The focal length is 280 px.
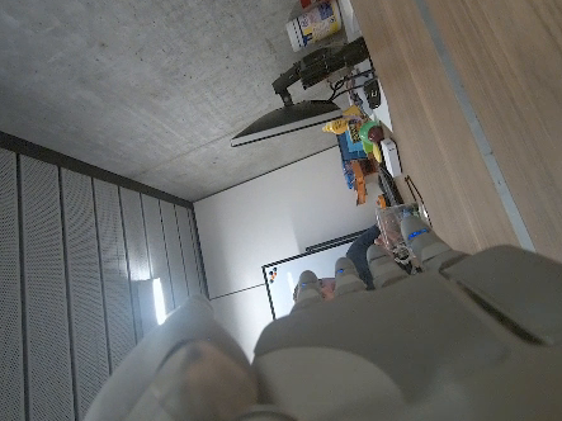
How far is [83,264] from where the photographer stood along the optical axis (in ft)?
4.850

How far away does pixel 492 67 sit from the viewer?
220 millimetres

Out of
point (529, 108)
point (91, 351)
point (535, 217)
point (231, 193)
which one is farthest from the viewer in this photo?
point (231, 193)

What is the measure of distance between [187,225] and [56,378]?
1.451 m

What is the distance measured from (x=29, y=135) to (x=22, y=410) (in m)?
1.137

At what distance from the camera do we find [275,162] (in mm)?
2453

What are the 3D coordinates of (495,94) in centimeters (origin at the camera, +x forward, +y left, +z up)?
(22.4, -16.4, 8.1)

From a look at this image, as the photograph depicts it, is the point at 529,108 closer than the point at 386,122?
Yes

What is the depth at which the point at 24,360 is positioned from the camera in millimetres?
1106

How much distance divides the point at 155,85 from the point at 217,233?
1.454 meters

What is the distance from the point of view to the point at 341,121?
1277 mm

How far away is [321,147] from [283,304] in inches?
48.72

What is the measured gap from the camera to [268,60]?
137.4 cm

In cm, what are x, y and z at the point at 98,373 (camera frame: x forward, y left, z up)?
(137.1, 92.8, -76.2)

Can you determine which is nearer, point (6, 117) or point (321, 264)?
point (6, 117)

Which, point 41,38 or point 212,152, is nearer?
point 41,38

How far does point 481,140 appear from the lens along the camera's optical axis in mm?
263

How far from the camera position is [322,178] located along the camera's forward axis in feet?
8.097

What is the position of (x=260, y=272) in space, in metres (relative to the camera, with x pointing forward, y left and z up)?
(2.379, 0.178, -0.487)

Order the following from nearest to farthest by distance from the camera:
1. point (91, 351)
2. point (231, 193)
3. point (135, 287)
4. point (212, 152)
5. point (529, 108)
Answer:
point (529, 108)
point (91, 351)
point (135, 287)
point (212, 152)
point (231, 193)

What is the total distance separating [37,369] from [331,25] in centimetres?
178.5

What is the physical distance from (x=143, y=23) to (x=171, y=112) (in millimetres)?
495

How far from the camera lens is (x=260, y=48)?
1297 millimetres
